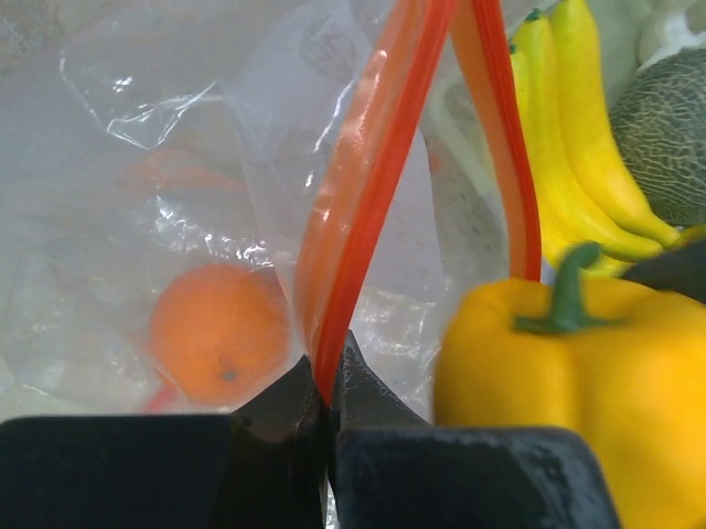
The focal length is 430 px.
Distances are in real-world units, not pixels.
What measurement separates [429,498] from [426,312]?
31.2 cm

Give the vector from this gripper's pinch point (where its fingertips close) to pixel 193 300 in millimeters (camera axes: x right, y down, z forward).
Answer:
(-95, -5, 119)

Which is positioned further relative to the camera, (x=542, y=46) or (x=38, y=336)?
(x=38, y=336)

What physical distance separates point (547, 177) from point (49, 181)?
308mm

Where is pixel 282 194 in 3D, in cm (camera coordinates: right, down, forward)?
(-5.4, -5.2, 30.5)

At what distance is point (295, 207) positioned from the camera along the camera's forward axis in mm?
306

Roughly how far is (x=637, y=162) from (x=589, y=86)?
68mm

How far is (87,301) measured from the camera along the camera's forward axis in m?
0.268

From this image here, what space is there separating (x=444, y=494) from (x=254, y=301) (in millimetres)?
250

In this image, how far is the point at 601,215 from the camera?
27.0 centimetres

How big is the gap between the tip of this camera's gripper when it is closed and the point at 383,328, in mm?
184

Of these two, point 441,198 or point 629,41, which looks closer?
point 441,198

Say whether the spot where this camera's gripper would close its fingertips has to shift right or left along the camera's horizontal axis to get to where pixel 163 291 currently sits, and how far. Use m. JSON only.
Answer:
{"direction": "left", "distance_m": 0.118}

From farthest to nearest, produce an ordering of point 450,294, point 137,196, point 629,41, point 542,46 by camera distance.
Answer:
point 629,41, point 450,294, point 137,196, point 542,46

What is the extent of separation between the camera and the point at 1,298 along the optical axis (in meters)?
0.251

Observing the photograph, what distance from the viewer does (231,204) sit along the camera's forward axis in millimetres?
301

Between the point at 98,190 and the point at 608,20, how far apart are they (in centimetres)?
41.9

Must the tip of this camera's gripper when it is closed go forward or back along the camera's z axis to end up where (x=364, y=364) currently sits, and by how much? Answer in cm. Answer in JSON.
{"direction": "back", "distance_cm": 3.8}

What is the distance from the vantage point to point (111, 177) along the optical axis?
10.87 inches

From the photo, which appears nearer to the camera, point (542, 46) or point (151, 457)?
point (151, 457)

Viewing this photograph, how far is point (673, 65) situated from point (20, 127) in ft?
1.342

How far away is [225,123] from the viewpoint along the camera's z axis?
302 mm

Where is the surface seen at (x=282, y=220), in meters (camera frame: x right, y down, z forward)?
(-0.054, -0.033, 0.304)

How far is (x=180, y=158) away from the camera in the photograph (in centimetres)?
29.2

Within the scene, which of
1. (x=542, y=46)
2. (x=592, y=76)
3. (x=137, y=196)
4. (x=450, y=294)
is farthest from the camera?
(x=450, y=294)

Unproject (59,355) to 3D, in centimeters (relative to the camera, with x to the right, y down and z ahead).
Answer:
(-18.5, 5.4, 26.1)

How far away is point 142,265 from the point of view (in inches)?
11.03
